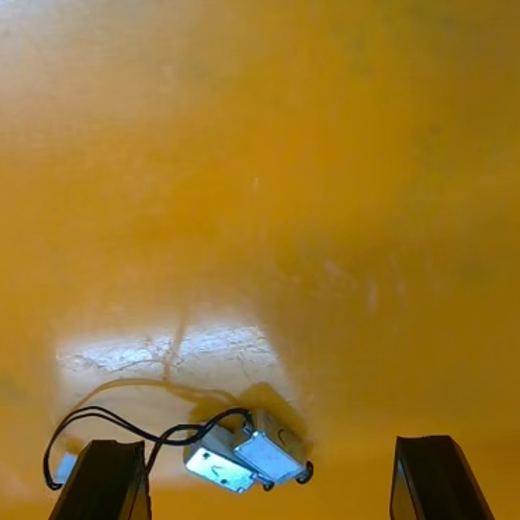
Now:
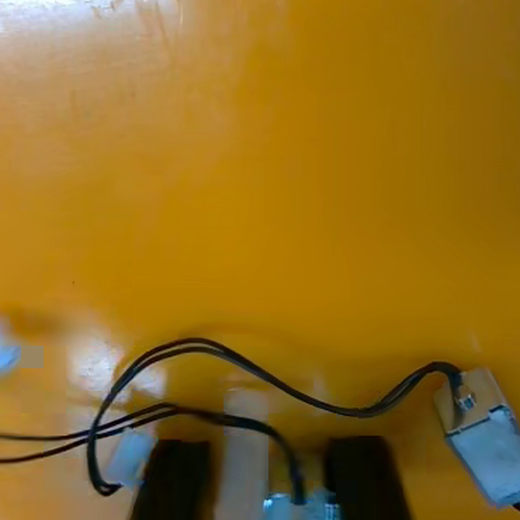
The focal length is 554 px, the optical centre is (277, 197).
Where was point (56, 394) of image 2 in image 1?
[44, 397]
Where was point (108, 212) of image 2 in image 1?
[70, 299]
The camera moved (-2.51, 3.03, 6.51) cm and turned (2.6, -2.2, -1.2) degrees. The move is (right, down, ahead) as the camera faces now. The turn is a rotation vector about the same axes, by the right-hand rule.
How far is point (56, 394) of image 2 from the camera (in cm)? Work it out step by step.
In image 1: (44, 397)
Lens distortion: small
Corrected for the turn = (44, 397) rotated by (-2.6, 2.2, 1.2) degrees = (60, 418)
Disparity in y = 418 - 394 = 24 px
Pixels from centre = 418 - 197 = 221 px
Depth = (focal length * move down - pixels from centre * move ahead) / disparity = (554 * 3.03 - 221 * 6.51) / 24 = (1678.62 - 1438.71) / 24 = 239.91 / 24 = 10.0 cm
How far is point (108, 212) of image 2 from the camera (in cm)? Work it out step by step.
In image 1: (70, 299)
Lens distortion: small
Corrected for the turn = (70, 299) rotated by (-2.6, 2.2, 1.2) degrees = (90, 320)
Disparity in y = 320 - 212 = 108 px
Pixels from centre = 320 - 197 = 123 px
Depth = (focal length * move down - pixels from centre * move ahead) / disparity = (554 * 3.03 - 123 * 6.51) / 108 = (1678.62 - 800.73) / 108 = 877.89 / 108 = 8.1 cm
